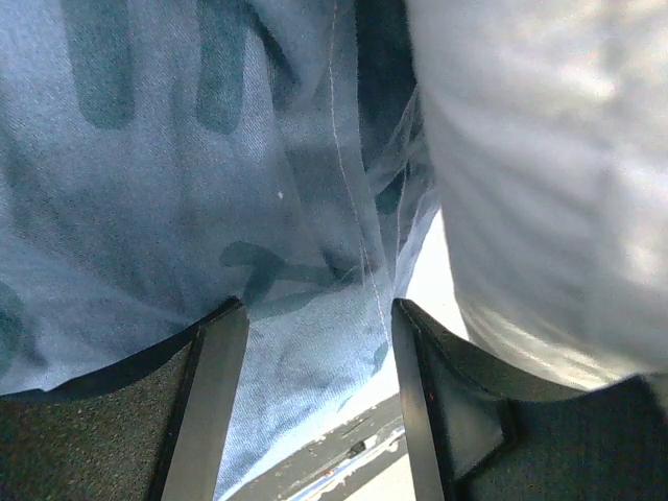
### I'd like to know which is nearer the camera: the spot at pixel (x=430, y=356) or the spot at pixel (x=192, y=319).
The spot at pixel (x=430, y=356).

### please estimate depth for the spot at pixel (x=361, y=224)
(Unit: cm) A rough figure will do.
~15cm.

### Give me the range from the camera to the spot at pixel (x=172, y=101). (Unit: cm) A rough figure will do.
~9cm.

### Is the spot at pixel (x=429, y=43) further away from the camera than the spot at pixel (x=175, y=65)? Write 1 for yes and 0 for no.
1

